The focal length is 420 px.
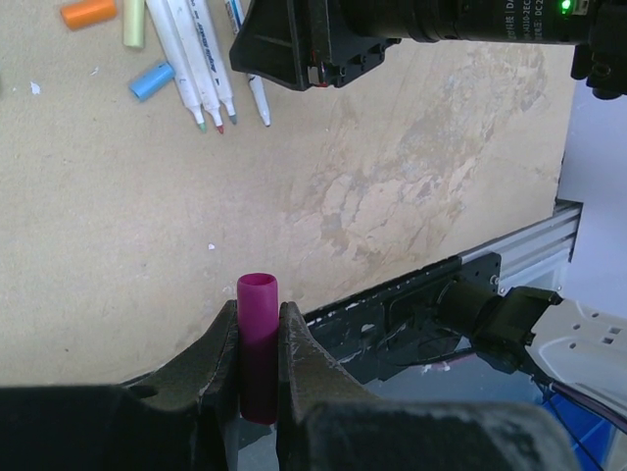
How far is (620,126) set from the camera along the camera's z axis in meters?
0.593

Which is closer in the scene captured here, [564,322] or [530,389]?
[564,322]

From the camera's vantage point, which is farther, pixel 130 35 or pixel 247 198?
pixel 247 198

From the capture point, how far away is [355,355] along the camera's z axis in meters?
0.479

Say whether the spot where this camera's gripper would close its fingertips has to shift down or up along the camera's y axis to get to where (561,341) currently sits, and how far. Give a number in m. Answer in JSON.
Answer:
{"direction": "down", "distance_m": 0.069}

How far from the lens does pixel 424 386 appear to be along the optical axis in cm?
58.1

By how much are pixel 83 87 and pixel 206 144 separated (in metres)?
0.091

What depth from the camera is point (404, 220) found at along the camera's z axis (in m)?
0.469

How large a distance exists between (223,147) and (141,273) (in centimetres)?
11.7

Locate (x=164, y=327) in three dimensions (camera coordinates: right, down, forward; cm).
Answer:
(-12.5, 7.7, 34.5)

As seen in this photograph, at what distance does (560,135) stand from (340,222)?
0.381 metres

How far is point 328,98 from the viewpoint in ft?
1.212

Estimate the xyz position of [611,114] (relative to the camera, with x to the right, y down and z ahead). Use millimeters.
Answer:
(406, -165, 596)

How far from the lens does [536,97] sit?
0.538 meters

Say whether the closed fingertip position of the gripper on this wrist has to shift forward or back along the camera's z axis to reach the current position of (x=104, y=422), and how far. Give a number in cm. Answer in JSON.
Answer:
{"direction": "back", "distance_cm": 11.2}

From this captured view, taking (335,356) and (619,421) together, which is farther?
(619,421)

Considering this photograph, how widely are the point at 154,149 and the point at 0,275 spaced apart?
132mm

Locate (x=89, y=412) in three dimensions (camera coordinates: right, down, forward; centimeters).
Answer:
(-1.8, 1.4, 3.3)

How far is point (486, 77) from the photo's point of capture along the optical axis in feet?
1.560

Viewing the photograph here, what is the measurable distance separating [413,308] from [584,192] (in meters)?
0.370

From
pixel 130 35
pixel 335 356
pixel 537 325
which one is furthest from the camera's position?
pixel 335 356

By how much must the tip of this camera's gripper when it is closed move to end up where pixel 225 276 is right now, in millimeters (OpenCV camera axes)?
(-61, 10, 216)

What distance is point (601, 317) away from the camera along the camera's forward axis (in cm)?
37.6

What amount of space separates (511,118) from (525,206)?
0.454 ft

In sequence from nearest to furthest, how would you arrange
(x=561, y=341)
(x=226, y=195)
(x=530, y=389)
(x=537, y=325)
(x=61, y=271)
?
(x=61, y=271)
(x=226, y=195)
(x=561, y=341)
(x=537, y=325)
(x=530, y=389)

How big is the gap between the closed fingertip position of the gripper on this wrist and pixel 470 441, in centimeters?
11.9

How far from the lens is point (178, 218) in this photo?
12.77 inches
